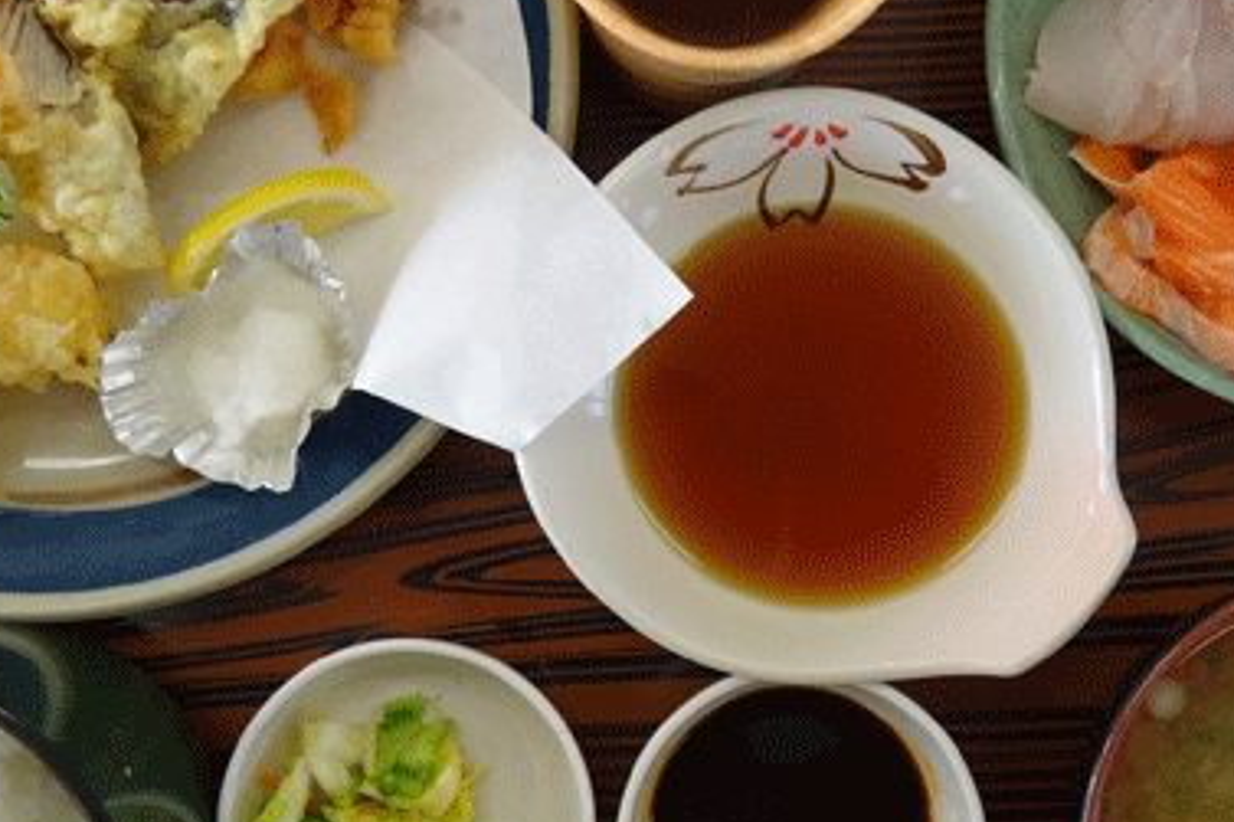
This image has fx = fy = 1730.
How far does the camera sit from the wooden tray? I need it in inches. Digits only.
15.3
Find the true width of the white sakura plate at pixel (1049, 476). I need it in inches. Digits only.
4.7
